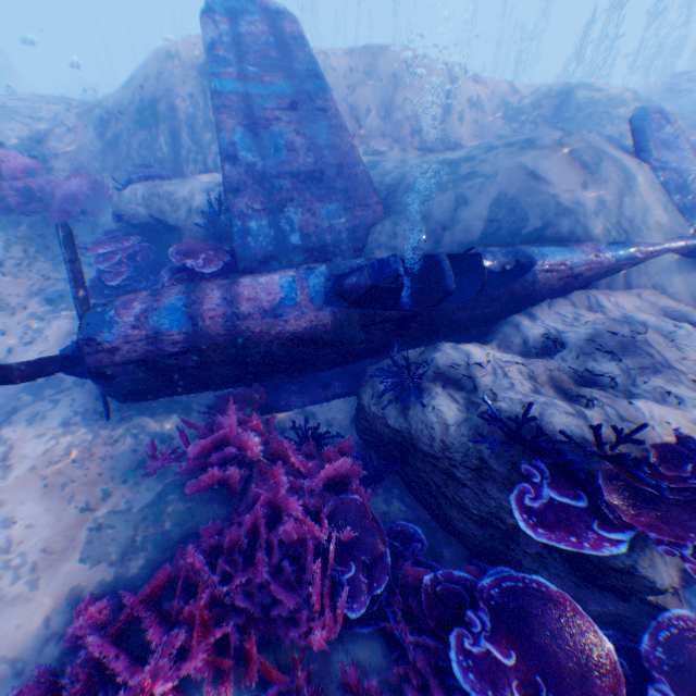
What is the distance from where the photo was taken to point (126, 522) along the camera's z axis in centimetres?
372

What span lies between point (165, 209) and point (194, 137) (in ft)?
9.98

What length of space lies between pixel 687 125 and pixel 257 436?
1104 centimetres

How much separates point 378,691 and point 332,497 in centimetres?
152

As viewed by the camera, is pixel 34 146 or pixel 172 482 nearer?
pixel 172 482

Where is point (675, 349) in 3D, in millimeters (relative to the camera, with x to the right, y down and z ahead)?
(3412, 17, 3621)

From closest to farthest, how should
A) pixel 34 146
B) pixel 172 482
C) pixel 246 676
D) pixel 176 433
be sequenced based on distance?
pixel 246 676
pixel 172 482
pixel 176 433
pixel 34 146

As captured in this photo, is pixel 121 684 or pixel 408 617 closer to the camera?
pixel 121 684

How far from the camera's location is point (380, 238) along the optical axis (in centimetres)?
579

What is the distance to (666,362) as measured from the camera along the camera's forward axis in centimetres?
341

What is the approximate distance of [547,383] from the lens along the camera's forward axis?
3.65 m

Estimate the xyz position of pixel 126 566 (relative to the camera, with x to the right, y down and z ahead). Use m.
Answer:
(-2.17, 2.14, 3.41)

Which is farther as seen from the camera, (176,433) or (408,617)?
(176,433)

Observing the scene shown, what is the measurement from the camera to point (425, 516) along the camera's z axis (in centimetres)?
408

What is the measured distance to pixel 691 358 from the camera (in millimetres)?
3580

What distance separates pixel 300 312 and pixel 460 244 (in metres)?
2.82

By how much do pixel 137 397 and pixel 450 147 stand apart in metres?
8.38

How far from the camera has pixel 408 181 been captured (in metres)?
6.33

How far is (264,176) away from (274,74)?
2.14 meters

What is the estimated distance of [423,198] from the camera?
5.75 metres

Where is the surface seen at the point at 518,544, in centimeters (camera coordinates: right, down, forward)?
(166, 191, 339)

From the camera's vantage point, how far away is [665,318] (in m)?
4.46

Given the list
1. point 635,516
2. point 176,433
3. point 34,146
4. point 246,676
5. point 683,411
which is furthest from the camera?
point 34,146
